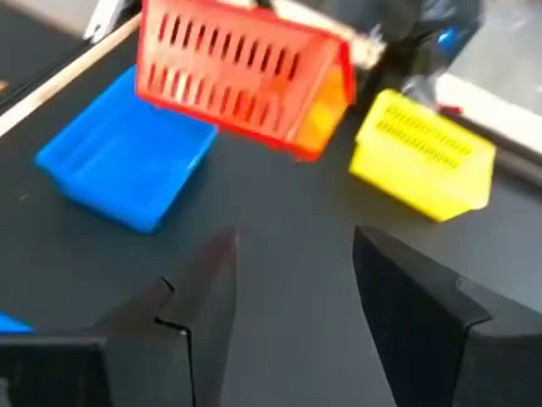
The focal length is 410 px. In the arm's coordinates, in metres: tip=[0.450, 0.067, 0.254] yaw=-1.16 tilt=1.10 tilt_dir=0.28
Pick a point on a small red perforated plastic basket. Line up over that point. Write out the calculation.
Small red perforated plastic basket: pixel (249, 71)
Where the gripper would land: below the picture
Offset right in the picture ≈ -0.015 m
Offset up in the picture ≈ 0.100 m
Picture right, in the arm's axes = (cos(yaw), sin(yaw)) = (cos(-1.16), sin(-1.16)) = (0.399, -0.917)
Picture up, in the arm's axes = (-sin(yaw), cos(yaw)) = (0.917, 0.399)
Move = offset right × picture right + offset up × picture up = -0.015 × (0.399, -0.917) + 0.100 × (0.917, 0.399) = (0.086, 0.054) m
Target = tip + move = (0.450, 0.067) + (0.086, 0.054) = (0.536, 0.121) m
Distance to move = √(0.086² + 0.054²) = 0.102 m
Already lined up (within 0.02 m)? 0.102 ≥ 0.02, so no
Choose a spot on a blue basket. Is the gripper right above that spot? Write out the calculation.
Blue basket: pixel (121, 160)
Where the gripper would land: below the picture
Offset right in the picture ≈ -0.104 m
Offset up in the picture ≈ 0.231 m
Picture right, in the arm's axes = (cos(yaw), sin(yaw)) = (cos(-1.16), sin(-1.16)) = (0.399, -0.917)
Picture up, in the arm's axes = (-sin(yaw), cos(yaw)) = (0.917, 0.399)
Move = offset right × picture right + offset up × picture up = -0.104 × (0.399, -0.917) + 0.231 × (0.917, 0.399) = (0.170, 0.188) m
Target = tip + move = (0.450, 0.067) + (0.170, 0.188) = (0.620, 0.255) m
Distance to move = √(0.170² + 0.188²) = 0.253 m
Lined up (within 0.02 m)? 0.253 ≥ 0.02, so no
